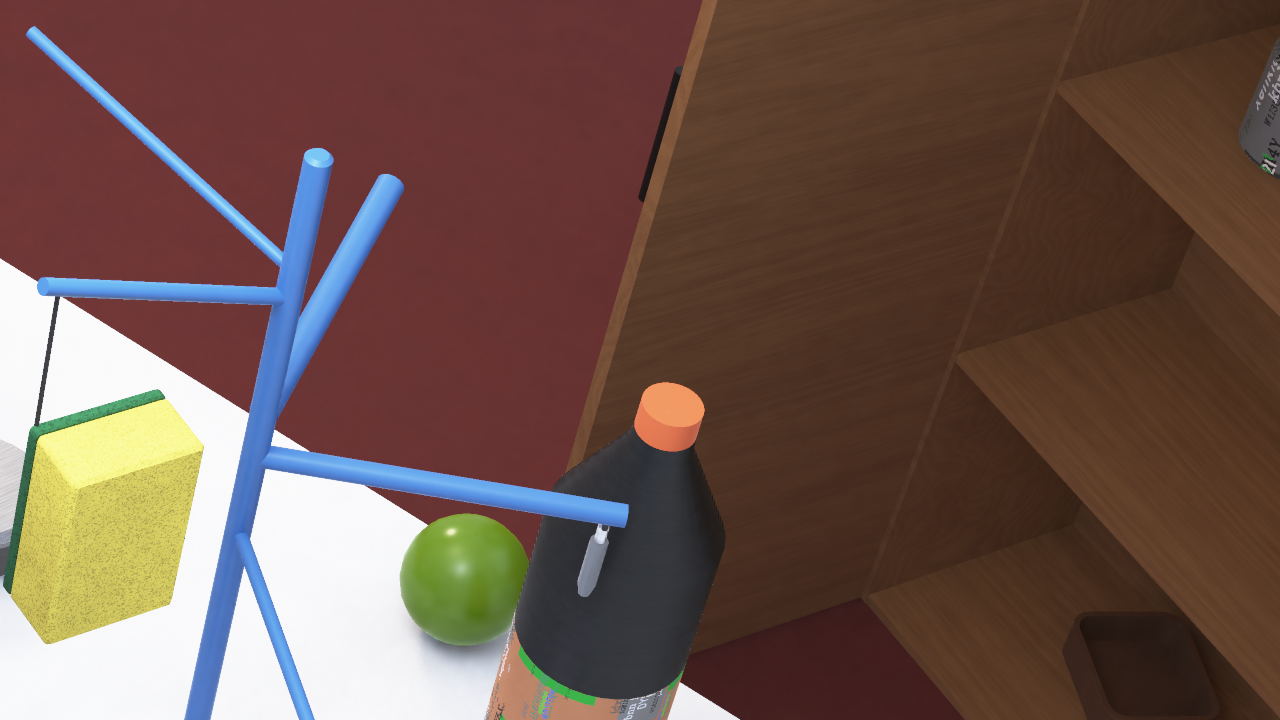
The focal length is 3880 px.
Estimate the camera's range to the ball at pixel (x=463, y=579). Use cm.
205
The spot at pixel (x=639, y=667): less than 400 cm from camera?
yes
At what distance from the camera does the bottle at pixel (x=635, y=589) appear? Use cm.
183
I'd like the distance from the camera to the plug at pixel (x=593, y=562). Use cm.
180
